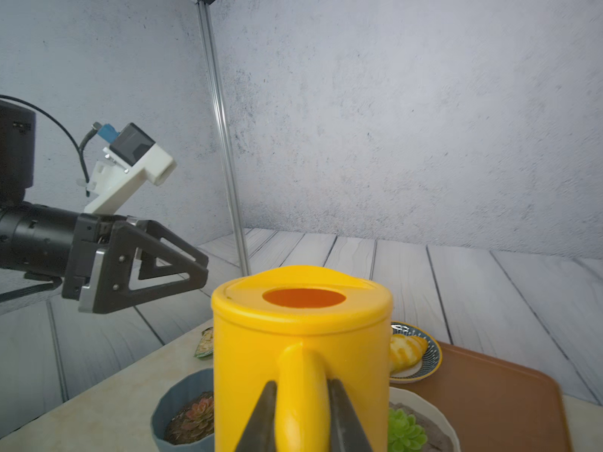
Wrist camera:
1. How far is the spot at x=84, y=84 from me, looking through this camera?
69.4 cm
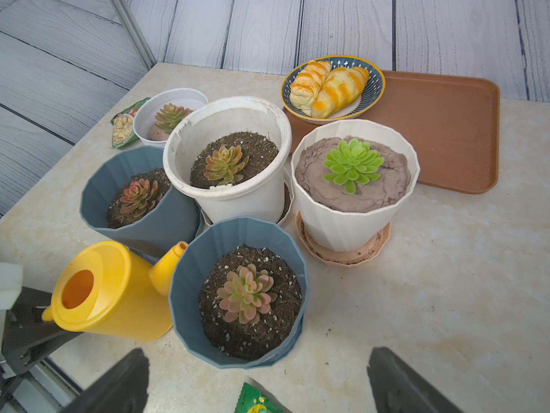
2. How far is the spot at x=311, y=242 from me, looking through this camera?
35.0 cm
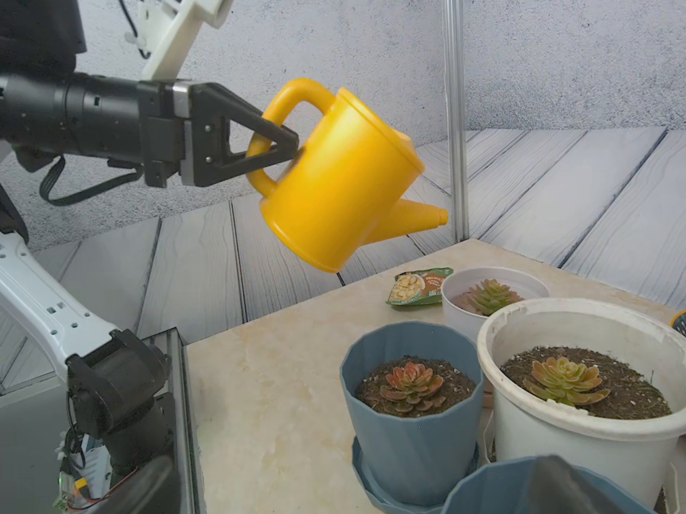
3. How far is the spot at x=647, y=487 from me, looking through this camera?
25.1 cm
